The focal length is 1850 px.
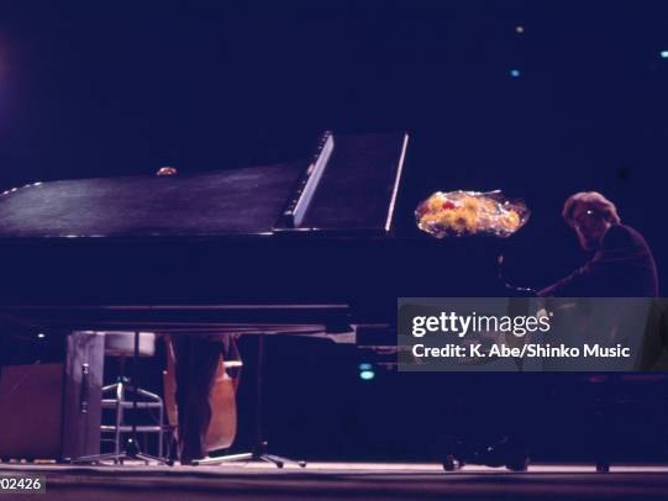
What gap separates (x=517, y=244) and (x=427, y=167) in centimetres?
289

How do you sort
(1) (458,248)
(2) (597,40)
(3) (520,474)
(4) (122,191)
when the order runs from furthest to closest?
(2) (597,40)
(4) (122,191)
(1) (458,248)
(3) (520,474)

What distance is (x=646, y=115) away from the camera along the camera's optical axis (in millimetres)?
10262

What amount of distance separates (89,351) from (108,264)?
168 centimetres

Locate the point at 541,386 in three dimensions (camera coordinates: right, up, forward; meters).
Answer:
(0.78, -0.51, 6.95)

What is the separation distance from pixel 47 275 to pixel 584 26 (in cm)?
436

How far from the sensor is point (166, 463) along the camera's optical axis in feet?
28.6

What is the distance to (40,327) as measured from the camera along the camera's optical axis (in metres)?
7.97

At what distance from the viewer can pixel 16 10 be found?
10933 mm

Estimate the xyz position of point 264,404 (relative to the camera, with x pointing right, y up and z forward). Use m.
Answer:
(-0.41, -0.91, 10.98)

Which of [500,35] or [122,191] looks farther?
[500,35]

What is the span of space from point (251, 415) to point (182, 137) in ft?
5.87

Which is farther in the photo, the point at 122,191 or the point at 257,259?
the point at 122,191

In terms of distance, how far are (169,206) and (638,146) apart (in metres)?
3.51

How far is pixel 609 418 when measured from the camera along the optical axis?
290 inches

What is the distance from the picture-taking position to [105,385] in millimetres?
10364

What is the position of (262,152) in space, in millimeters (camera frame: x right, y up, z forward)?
(-430, 589, 11093)

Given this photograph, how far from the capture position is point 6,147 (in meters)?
11.5

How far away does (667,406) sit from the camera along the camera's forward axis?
743cm

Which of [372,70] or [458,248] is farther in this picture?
[372,70]

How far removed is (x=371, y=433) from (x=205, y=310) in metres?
3.76

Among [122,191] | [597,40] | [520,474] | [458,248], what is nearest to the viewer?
[520,474]

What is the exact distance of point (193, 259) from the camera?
22.7 feet
